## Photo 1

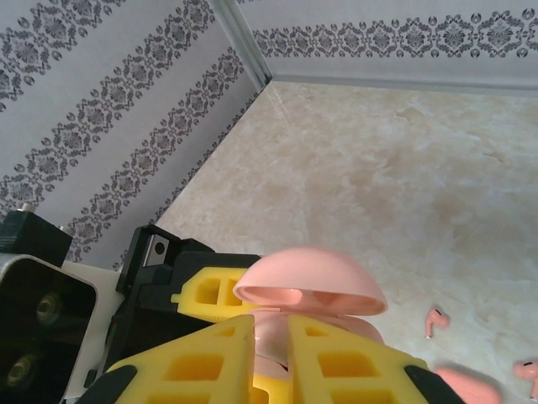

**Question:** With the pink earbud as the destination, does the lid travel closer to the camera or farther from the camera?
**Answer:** Farther.

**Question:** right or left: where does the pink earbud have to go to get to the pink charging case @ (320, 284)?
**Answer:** Left.

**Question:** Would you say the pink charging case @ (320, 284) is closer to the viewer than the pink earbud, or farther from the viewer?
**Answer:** Closer.

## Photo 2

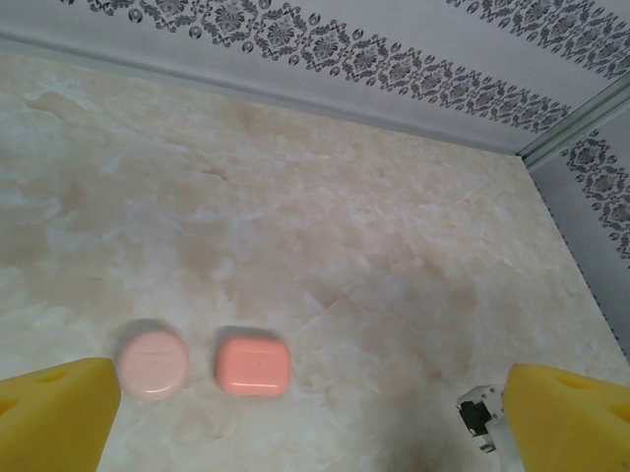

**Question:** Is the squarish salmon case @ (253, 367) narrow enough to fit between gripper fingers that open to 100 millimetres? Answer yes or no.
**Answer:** Yes.

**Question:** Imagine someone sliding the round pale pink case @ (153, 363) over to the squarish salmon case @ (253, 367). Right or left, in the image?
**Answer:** Right.

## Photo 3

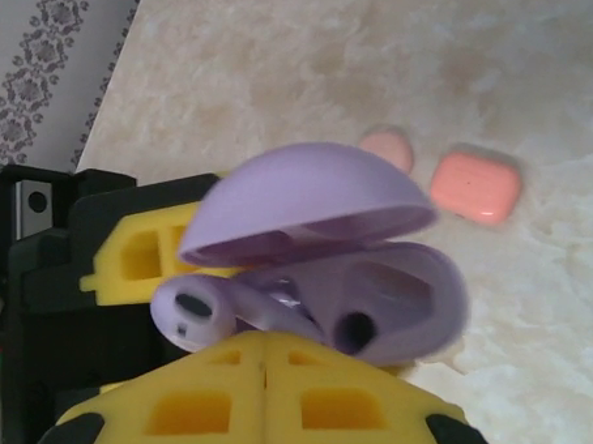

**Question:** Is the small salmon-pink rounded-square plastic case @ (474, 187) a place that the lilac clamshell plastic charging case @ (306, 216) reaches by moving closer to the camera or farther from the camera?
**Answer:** Farther.

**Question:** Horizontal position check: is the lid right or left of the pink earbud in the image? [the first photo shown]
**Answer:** Left.

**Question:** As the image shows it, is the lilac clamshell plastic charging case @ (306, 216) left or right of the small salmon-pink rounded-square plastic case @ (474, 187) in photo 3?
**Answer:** Left.

